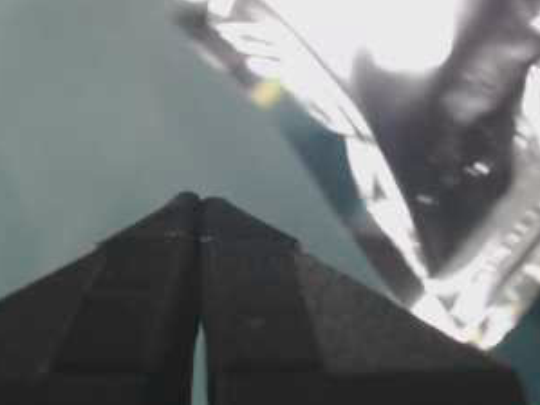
### Is it the surface at x=112, y=346 or the bag at x=457, y=44 that's farther from the camera?
Of the surface at x=112, y=346 and the bag at x=457, y=44, the one sitting further away is the bag at x=457, y=44.

### For my depth test, please say which of the surface at x=419, y=342 and the surface at x=465, y=264 is the farther object.
Of the surface at x=419, y=342 and the surface at x=465, y=264, the one farther from the camera is the surface at x=465, y=264.

### Estimate, in the real 3D scene, the distance from the bag at x=457, y=44 to the surface at x=286, y=275. [metres]
The estimated distance from the surface at x=286, y=275 to the bag at x=457, y=44 is 0.218 m.

### Between the surface at x=484, y=67 and the surface at x=286, y=275, which is nearer the lens?
Depth-wise, of the surface at x=286, y=275 and the surface at x=484, y=67, the nearer is the surface at x=286, y=275.

### Report the depth value at the surface at x=416, y=140. [metres]
Looking through the camera, the surface at x=416, y=140 is about 0.329 m away.

### Checking: how far is the surface at x=484, y=67 from the surface at x=112, y=346 (metres)?
The straight-line distance between the surface at x=484, y=67 and the surface at x=112, y=346 is 0.233 m.

### Report the depth value at the surface at x=188, y=13. [metres]
The estimated depth of the surface at x=188, y=13 from the camera is 0.406 m.

### I'm wondering how far the surface at x=416, y=140 is from the surface at x=419, y=342. [metres]
As the crow flies, the surface at x=419, y=342 to the surface at x=416, y=140 is 0.236 m.

